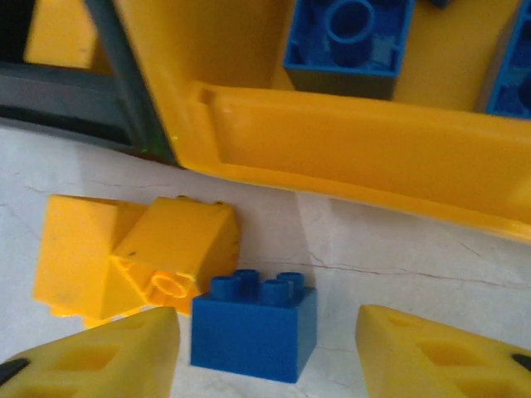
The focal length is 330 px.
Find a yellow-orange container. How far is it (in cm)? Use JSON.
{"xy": [348, 158], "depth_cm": 7.4}
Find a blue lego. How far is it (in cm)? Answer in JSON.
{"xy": [253, 327], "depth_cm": 8.7}
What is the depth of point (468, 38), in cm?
9.9
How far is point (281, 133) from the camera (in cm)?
7.6
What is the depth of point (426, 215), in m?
0.075
